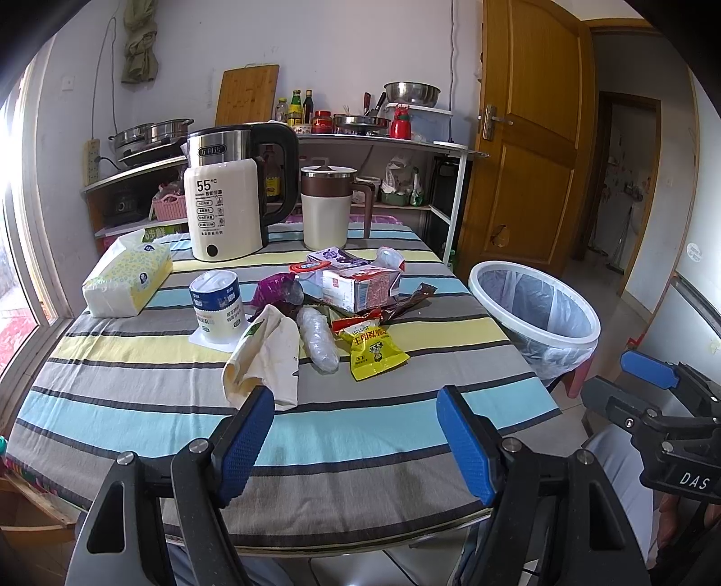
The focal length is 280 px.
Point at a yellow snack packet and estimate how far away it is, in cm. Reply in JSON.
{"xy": [373, 350], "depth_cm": 23.8}
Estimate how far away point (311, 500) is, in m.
0.141
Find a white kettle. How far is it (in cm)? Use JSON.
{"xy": [225, 216], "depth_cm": 37.1}
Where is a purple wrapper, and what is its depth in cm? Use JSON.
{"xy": [275, 290], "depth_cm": 26.7}
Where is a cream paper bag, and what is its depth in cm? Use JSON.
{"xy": [266, 355], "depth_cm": 22.0}
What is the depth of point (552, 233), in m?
1.249
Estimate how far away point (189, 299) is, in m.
0.313
